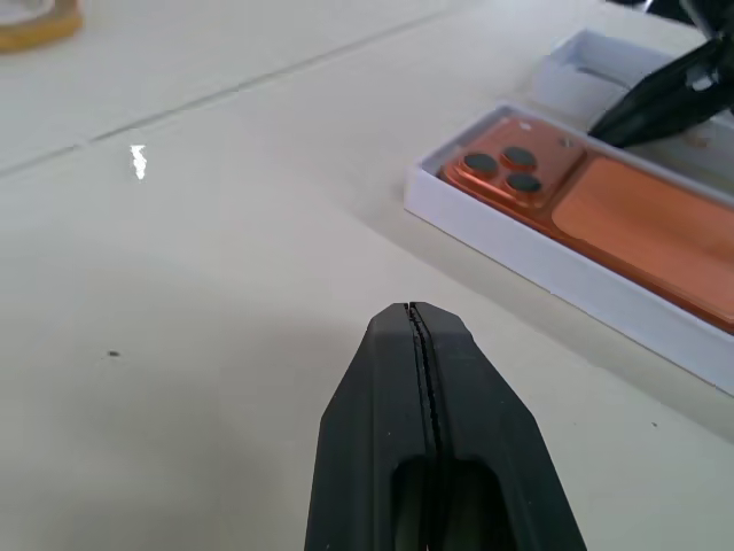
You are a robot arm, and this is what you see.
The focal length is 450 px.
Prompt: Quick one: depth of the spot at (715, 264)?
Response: Estimated at 16.0 centimeters.

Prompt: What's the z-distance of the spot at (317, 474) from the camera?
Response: The camera is 6.1 centimeters from the spot at (317, 474).

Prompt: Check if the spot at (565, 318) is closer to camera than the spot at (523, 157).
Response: yes

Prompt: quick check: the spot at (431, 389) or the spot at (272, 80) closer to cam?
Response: The spot at (431, 389) is closest.

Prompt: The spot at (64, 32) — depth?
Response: 25.8 centimeters.

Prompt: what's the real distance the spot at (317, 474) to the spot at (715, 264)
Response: Best guess: 16.8 centimeters.

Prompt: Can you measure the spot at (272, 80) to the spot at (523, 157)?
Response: I'd say 14.8 centimeters.

